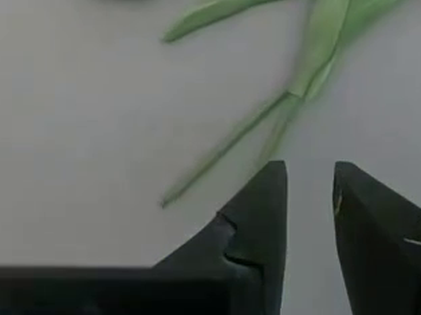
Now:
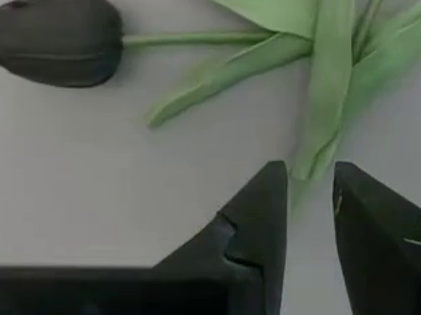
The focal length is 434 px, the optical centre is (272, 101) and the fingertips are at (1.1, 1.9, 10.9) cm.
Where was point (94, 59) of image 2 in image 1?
out of view
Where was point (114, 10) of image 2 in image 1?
out of view
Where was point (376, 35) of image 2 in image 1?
out of view
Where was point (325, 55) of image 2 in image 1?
out of view
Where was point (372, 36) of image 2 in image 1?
out of view
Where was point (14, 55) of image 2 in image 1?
out of view
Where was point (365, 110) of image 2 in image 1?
[358, 38]
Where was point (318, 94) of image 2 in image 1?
[319, 18]
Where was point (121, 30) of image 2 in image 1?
out of view
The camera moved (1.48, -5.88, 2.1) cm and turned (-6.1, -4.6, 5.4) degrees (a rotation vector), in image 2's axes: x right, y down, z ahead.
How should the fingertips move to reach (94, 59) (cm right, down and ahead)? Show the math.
In image 1: out of view, so can't triangulate
Depth by eye ≈ 15.9 cm
Right of the camera = (x - centre x) × depth / focal length = (94 - 272) × 15.9 / 434 = -6.5 cm
Down from the camera = (y - centre y) × depth / focal length = (59 - 101) × 15.9 / 434 = -1.5 cm
Offset = (right, down, depth) - fingertips = (-6.5, -1.5, 15.9) - (1.1, 1.9, 10.9) = (-7.6, -3.4, 5.0) cm
Would the fingertips close on that exact spot? no
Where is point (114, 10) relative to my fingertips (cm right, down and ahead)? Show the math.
In image 1: out of view, so can't triangulate
Depth by eye ≈ 15.7 cm
Right of the camera = (x - centre x) × depth / focal length = (114 - 272) × 15.7 / 434 = -5.7 cm
Down from the camera = (y - centre y) × depth / focal length = (10 - 101) × 15.7 / 434 = -3.3 cm
Offset = (right, down, depth) - fingertips = (-5.7, -3.3, 15.7) - (1.1, 1.9, 10.9) = (-6.8, -5.2, 4.8) cm
Would the fingertips close on that exact spot? no
